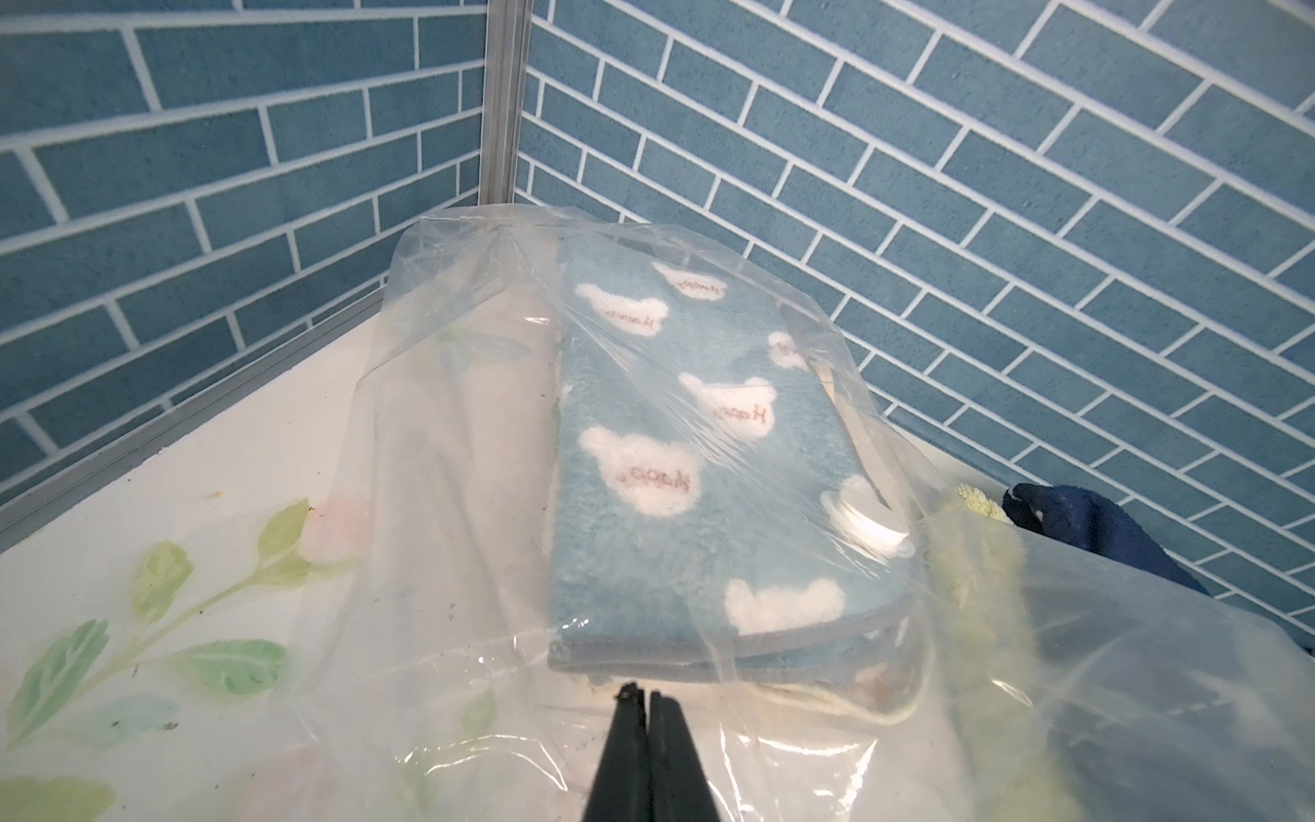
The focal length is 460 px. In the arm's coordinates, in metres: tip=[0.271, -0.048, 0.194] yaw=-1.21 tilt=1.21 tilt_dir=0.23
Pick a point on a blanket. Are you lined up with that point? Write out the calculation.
Blanket: at (683, 455)
Spot straight below the gripper: (514, 800)
Gap right in the image ≈ 0.059 m
Gap up in the image ≈ 0.149 m
Image right, in the arm's axes = (cos(yaw), sin(yaw)) = (cos(-1.21), sin(-1.21)) = (0.353, -0.936)
Image up, in the arm's axes = (-sin(yaw), cos(yaw)) = (0.936, 0.353)
Move = gap right * image right + gap up * image up = 0.059 * (0.353, -0.936) + 0.149 * (0.936, 0.353) = (0.160, -0.003) m
New position = tip + move = (0.271, -0.048) + (0.160, -0.003) = (0.431, -0.051) m
Length of the move = sqrt(0.160^2 + (-0.003)^2) = 0.160 m
Lined up (within 0.02 m)? 0.160 >= 0.02, so no
